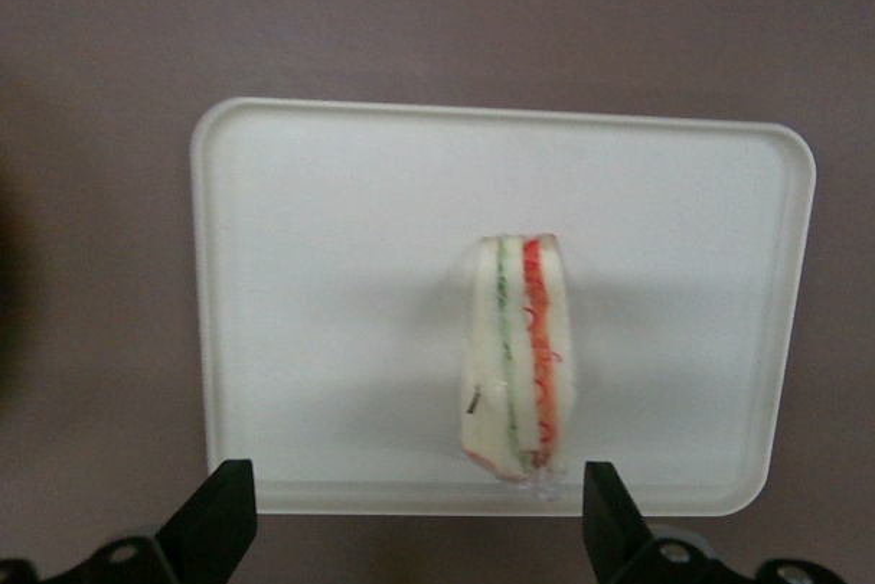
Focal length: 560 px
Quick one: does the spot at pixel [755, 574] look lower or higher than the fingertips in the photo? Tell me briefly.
In the photo, the spot at pixel [755, 574] appears lower than the fingertips.
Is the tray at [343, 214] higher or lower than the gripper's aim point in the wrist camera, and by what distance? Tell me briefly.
Shift 6.8 cm up to line up.
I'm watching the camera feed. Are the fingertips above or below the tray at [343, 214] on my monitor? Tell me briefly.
In the frame, the fingertips are below the tray at [343, 214].
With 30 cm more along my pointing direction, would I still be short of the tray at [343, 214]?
no
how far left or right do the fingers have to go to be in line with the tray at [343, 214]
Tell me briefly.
Maybe 6.2 cm left.
